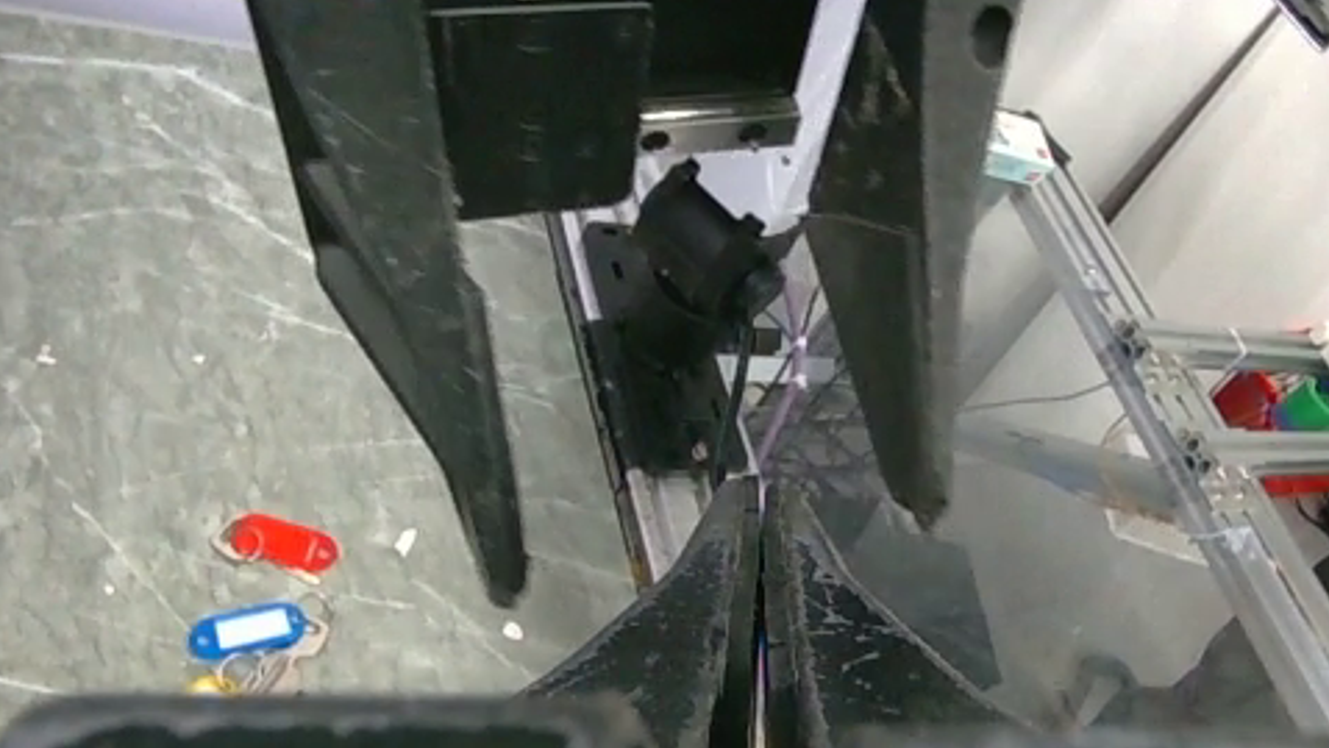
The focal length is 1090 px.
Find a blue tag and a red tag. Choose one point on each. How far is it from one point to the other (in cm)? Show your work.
Blue tag: at (271, 624), depth ≈ 49.8 cm
Red tag: at (259, 538), depth ≈ 51.8 cm
Offset in the image plane ≈ 3.9 cm
Depth offset = 51.8 − 49.8 = 2.0 cm
Distance = √(offset in the image plane² + depth offset²) = √(3.9² + 2.0²) = 4.4 cm
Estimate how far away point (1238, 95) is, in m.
1.442
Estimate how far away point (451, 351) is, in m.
0.151
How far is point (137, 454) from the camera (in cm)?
52.2
